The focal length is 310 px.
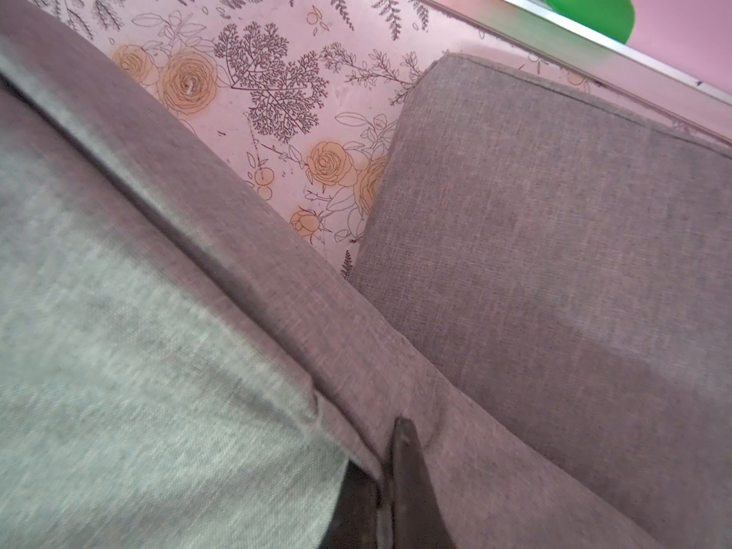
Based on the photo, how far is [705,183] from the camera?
0.151 m

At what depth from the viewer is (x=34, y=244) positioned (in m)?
0.078

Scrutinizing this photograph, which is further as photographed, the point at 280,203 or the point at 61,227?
the point at 280,203

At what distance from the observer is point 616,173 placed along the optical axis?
15.5 centimetres

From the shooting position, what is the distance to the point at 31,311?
0.082 meters

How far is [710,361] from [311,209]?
23.0 cm

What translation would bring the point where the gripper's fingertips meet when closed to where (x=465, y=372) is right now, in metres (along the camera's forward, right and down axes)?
(0.063, 0.046, -0.002)

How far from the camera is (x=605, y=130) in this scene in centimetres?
15.8

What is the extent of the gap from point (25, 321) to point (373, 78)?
197 mm

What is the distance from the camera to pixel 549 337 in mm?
154

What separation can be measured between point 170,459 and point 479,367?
13.3 centimetres

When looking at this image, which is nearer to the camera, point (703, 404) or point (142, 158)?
point (142, 158)

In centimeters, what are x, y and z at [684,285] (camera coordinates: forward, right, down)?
(14.8, 16.3, 0.5)

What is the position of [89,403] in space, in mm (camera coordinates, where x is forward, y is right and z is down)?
(88, -75, 33)

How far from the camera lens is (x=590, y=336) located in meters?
0.151

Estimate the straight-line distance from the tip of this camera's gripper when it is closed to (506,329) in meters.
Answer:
0.094

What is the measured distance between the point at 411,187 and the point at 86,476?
0.160 meters

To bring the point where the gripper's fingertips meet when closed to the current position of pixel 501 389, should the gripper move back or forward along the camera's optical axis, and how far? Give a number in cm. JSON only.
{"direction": "forward", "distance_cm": 6.0}

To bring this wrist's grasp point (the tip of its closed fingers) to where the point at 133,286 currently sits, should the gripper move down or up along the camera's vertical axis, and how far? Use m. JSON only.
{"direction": "up", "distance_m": 0.047}

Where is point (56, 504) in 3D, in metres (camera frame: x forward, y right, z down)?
(0.094, -0.088, 0.061)

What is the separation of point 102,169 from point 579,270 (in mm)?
190

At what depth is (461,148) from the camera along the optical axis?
0.165m

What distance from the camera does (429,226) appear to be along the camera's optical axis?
164mm

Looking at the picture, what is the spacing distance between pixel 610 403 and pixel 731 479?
0.213 feet

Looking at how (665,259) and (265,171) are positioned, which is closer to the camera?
(665,259)
